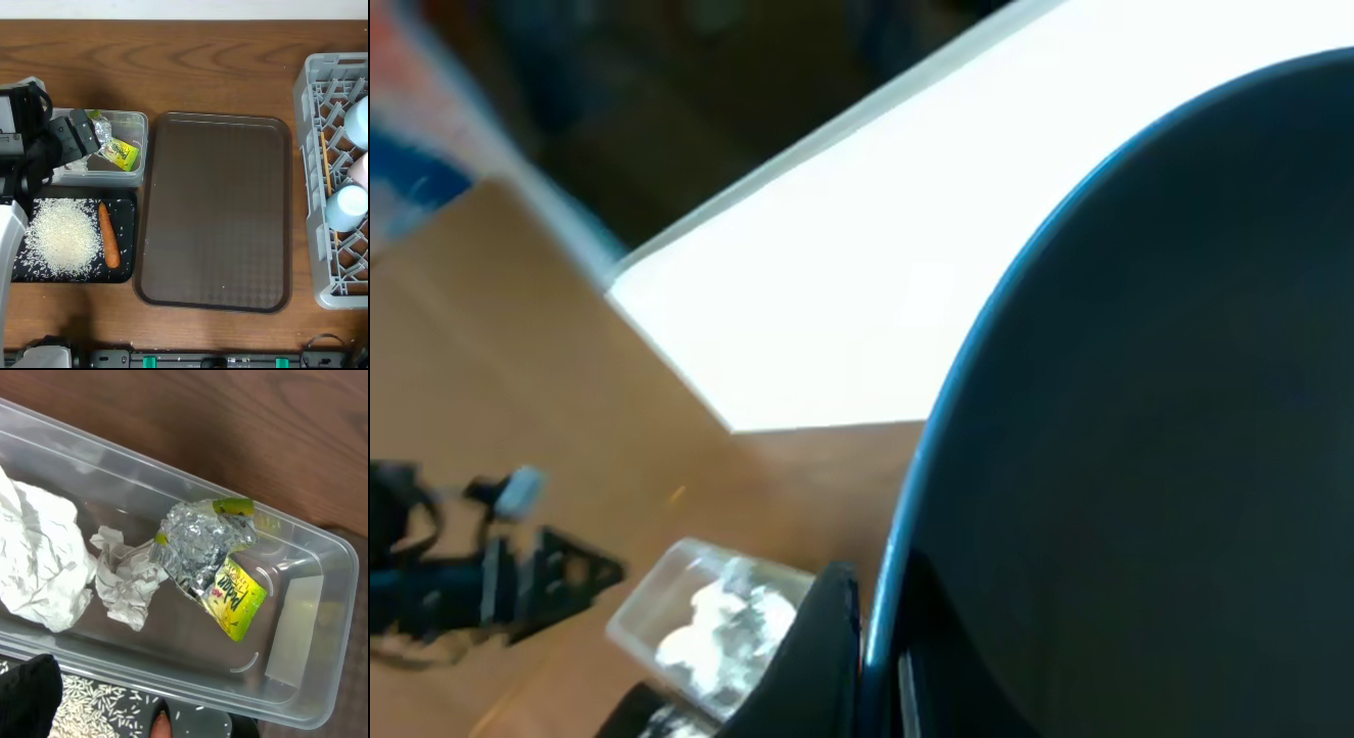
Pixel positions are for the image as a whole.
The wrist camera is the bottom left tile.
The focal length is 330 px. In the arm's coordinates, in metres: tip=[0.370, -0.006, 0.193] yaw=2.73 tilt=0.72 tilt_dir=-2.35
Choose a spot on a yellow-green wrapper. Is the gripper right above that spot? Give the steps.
Yellow-green wrapper: pixel (234, 597)
Where the gripper would land: (143, 640)
Gap right in the image ≈ 0.077 m
Gap up in the image ≈ 0.039 m
Image right, in the arm's axes = (cos(yaw), sin(yaw)) = (cos(2.73), sin(2.73)) = (-0.916, 0.400)
Image up, in the arm's axes = (-sin(yaw), cos(yaw)) = (-0.400, -0.916)
Move = gap right × image right + gap up × image up = 0.077 × (-0.916, 0.400) + 0.039 × (-0.400, -0.916) = (-0.086, -0.005) m
Target = tip + move = (0.370, -0.006) + (-0.086, -0.005) = (0.284, -0.011) m
Length of the move = √((-0.086)² + (-0.005)²) = 0.086 m
Lined up (within 0.02 m)? 0.086 ≥ 0.02, so no
